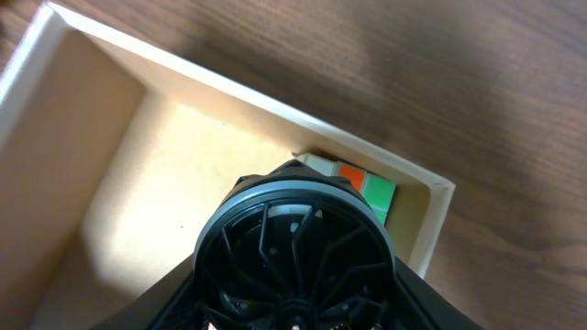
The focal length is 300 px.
1. For my depth test, please say which of the spot at pixel (x=58, y=244) and the spot at pixel (x=30, y=192) is the farther object.
the spot at pixel (x=58, y=244)
2. Is the spot at pixel (x=410, y=46) further back in the scene than the spot at pixel (x=107, y=280)? True or false?
true
3. Find which of the spot at pixel (x=206, y=142) and the spot at pixel (x=140, y=305) lies farther from the camera.
the spot at pixel (x=206, y=142)
4. How far is the spot at pixel (x=216, y=126) from where the picture was taken?
approx. 21.9 cm
